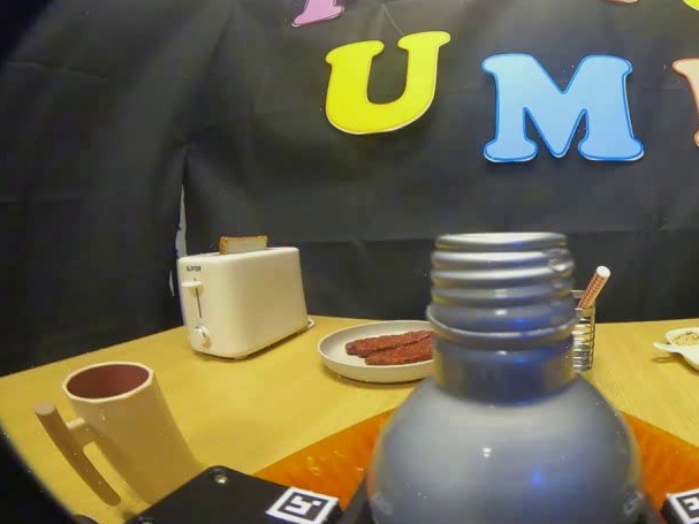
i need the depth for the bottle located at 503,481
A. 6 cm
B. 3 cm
A. 6 cm
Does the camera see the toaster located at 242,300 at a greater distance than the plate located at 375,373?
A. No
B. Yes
B. Yes
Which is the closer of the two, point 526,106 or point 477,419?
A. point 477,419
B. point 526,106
A. point 477,419
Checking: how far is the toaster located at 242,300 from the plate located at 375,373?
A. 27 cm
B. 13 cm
A. 27 cm
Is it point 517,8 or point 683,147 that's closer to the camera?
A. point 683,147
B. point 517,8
A. point 683,147
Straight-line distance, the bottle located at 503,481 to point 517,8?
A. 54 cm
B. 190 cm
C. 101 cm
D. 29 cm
C. 101 cm
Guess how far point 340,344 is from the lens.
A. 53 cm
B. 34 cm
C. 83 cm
A. 53 cm
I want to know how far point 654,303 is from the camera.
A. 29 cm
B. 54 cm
B. 54 cm
